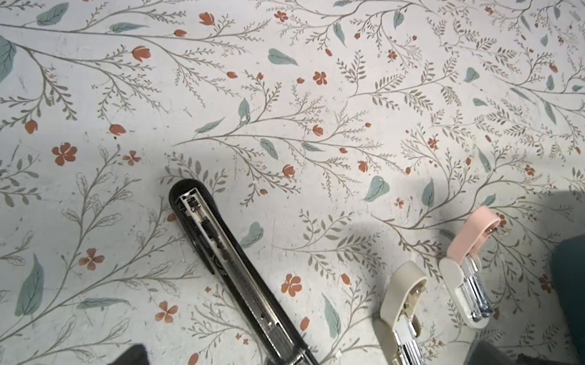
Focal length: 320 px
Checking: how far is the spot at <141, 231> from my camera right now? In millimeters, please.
250 millimeters
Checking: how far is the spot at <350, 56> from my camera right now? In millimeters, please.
366 millimeters
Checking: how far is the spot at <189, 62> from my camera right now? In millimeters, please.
309 millimeters
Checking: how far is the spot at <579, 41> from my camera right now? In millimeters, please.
515 millimeters
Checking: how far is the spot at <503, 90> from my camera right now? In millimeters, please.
419 millimeters
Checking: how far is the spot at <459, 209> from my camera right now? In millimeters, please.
334 millimeters
